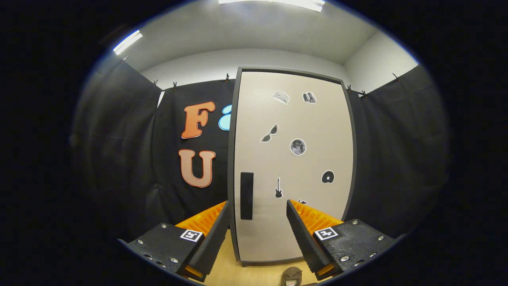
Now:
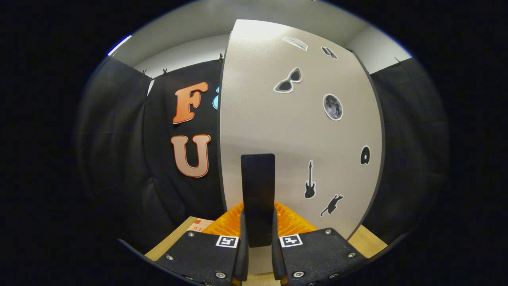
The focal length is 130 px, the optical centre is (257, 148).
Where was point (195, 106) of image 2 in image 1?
[202, 124]
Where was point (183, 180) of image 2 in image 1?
[186, 189]
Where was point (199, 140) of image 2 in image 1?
[205, 156]
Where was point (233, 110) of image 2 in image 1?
[240, 149]
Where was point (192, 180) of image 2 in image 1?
[195, 189]
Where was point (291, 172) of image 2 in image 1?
[272, 187]
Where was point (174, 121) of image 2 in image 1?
[182, 136]
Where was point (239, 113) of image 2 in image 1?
[244, 151]
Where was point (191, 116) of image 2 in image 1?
[199, 134]
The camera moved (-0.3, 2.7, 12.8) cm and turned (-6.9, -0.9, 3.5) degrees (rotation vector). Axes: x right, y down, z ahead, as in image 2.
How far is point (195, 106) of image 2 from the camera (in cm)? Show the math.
In image 1: (202, 124)
Lens distortion: too large to triangulate
Depth ≈ 71.5 cm
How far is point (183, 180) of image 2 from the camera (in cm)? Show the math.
In image 1: (186, 189)
Lens distortion: too large to triangulate
Depth ≈ 72.2 cm
